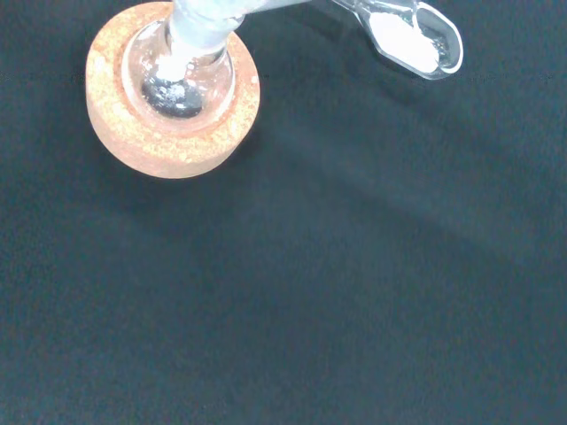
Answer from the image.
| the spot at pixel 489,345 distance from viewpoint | 31 centimetres |
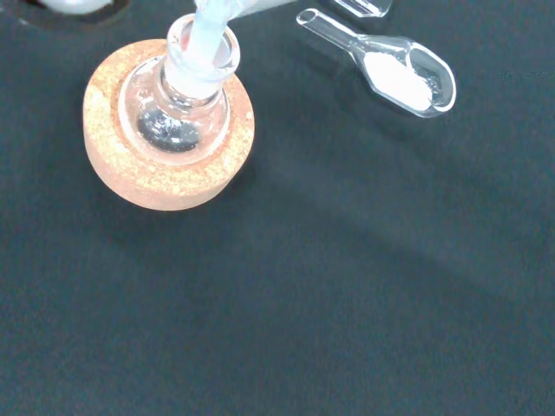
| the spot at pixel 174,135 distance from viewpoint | 24 centimetres |
